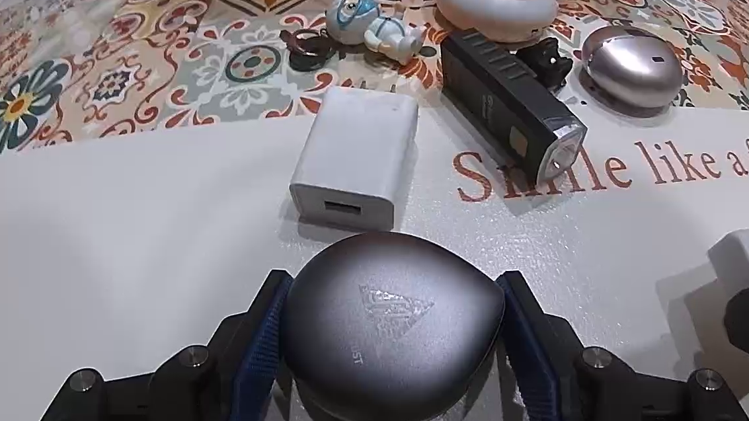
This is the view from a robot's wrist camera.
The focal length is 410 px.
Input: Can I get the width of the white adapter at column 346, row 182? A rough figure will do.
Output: 3 centimetres
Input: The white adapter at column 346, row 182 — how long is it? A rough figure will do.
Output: 5 centimetres
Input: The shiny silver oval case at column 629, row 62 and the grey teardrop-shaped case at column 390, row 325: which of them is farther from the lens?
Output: the shiny silver oval case
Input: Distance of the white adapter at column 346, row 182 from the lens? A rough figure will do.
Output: 13 centimetres
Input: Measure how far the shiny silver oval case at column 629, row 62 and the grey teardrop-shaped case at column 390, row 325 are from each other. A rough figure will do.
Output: 17 centimetres
